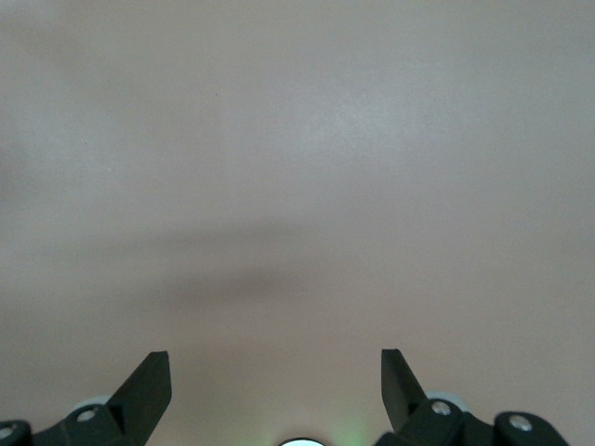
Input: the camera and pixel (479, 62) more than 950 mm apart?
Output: No.
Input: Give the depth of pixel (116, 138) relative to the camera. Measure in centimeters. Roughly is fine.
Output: About 62 cm.
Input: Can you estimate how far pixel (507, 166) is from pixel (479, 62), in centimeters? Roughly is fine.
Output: Roughly 18 cm.
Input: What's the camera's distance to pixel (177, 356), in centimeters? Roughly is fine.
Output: Somewhere near 69 cm.
